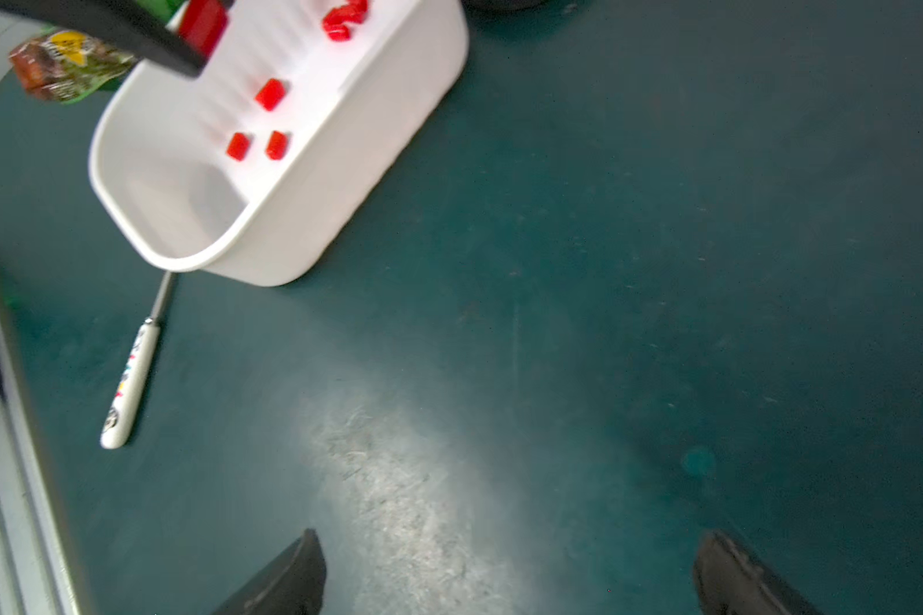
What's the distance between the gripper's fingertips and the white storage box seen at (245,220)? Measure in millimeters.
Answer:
205
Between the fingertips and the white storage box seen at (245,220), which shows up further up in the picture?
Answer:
the white storage box seen at (245,220)
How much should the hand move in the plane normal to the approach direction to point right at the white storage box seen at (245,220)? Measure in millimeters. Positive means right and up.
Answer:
[-136, 49]
